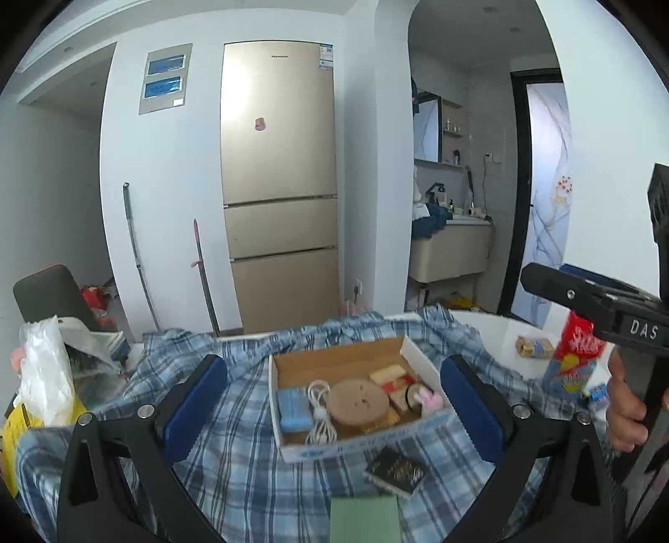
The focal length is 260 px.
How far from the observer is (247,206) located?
40.86 inches

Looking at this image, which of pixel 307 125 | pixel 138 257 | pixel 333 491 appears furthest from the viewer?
pixel 138 257

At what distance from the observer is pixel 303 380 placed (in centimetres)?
39.3

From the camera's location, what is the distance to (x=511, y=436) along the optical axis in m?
0.054

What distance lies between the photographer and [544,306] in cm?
149.8

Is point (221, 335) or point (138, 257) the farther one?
point (221, 335)

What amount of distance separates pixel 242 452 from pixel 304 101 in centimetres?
122.8

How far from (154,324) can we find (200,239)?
0.739m

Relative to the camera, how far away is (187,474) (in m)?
0.207

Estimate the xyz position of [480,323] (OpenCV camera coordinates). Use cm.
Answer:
(35.5, 10.0, 54.8)

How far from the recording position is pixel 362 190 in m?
1.462

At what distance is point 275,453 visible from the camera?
0.262 m

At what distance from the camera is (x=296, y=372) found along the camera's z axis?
0.410 metres

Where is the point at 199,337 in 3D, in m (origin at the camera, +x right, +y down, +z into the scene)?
(-0.276, 0.114, 0.467)

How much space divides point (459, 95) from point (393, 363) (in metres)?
2.399

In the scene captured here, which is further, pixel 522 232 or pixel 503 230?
pixel 503 230

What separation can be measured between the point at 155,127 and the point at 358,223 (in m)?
1.475

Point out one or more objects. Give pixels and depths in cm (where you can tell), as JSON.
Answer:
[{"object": "open cardboard box", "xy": [422, 368], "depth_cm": 38.4}, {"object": "plastic bag", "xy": [43, 376]}, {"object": "blue tissue pack", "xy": [293, 402], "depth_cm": 31.0}, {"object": "pink bunny hair tie", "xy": [427, 399]}, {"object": "black booklet", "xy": [395, 469], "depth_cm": 22.2}, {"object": "blue plaid shirt", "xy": [233, 463], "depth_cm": 23.6}]
